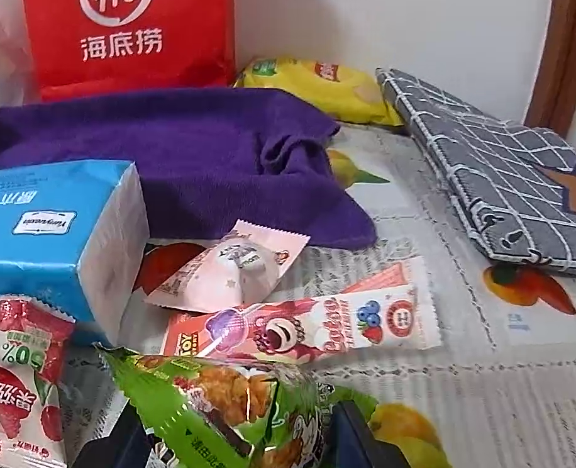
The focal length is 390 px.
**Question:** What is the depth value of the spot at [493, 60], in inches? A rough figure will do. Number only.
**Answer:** 19

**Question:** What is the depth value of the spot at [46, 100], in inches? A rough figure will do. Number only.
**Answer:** 15

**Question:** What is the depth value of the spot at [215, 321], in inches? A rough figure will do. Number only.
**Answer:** 6

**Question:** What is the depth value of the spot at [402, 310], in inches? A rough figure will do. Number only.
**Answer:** 6

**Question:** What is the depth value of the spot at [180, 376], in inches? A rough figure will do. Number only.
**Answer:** 4

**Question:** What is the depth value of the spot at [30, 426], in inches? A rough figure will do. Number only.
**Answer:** 4

